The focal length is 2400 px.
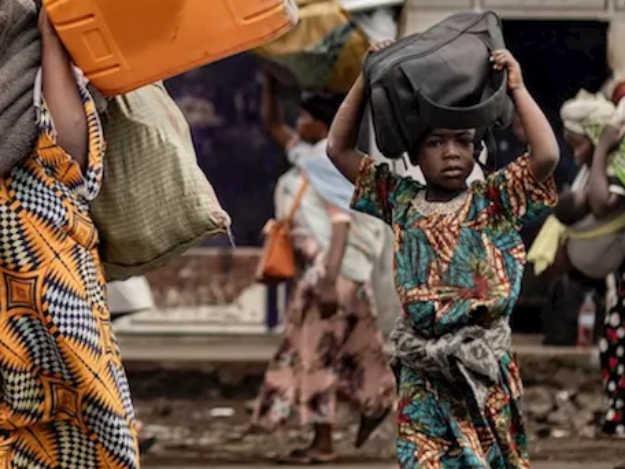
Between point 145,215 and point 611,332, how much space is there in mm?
5722

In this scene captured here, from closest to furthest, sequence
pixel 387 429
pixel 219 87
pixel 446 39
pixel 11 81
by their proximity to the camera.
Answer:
1. pixel 11 81
2. pixel 446 39
3. pixel 387 429
4. pixel 219 87

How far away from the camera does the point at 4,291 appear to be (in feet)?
16.9

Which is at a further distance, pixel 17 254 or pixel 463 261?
pixel 463 261

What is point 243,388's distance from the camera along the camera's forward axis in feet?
46.7

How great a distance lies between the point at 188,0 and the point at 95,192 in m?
0.51

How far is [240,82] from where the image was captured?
17.2m

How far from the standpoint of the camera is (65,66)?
5.14 meters

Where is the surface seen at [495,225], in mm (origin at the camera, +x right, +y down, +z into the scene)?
(470, -23, 6204)

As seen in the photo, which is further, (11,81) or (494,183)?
(494,183)

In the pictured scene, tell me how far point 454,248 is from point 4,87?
1553 millimetres

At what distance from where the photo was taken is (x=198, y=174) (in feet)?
18.3

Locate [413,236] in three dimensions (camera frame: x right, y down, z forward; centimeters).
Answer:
(26, 1, 625)

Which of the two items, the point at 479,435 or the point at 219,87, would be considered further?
the point at 219,87

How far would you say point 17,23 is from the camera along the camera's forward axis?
514 centimetres

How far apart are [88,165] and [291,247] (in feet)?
21.1

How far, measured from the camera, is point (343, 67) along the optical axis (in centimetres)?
1127

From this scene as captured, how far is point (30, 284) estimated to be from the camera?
512 cm

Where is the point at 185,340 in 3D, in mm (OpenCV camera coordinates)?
(-875, 734, 16544)

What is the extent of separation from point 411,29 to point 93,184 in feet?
39.3

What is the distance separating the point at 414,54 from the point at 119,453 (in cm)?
142

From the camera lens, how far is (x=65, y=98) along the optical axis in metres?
5.13

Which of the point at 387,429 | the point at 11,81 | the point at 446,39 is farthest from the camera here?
the point at 387,429
